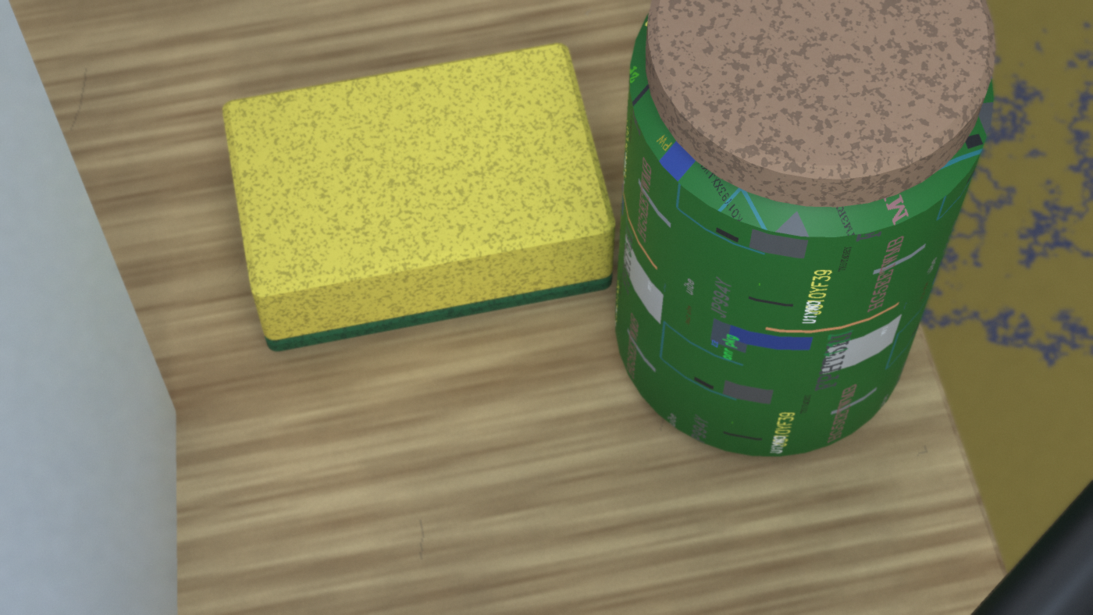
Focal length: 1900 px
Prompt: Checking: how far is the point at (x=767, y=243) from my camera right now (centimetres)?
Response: 41.1 centimetres

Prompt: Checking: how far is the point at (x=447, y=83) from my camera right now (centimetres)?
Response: 53.0 centimetres

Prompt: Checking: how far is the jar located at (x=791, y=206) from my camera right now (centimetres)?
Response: 40.4 centimetres

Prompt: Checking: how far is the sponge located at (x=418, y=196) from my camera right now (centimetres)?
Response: 51.2 centimetres

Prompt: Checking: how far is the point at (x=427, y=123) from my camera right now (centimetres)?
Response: 52.3 centimetres

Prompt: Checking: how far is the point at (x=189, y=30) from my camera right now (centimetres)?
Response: 58.1 centimetres

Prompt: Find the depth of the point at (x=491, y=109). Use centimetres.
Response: 52.5 centimetres

